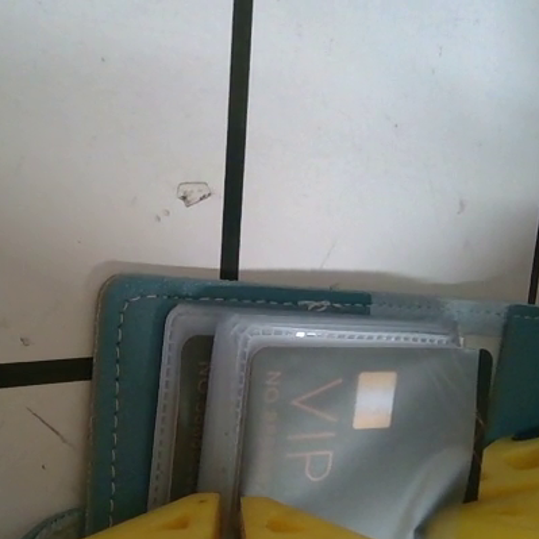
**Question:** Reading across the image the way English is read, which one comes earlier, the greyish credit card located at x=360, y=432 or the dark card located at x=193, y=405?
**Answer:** the dark card

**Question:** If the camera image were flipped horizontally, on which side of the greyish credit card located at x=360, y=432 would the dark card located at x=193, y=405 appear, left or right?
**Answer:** right

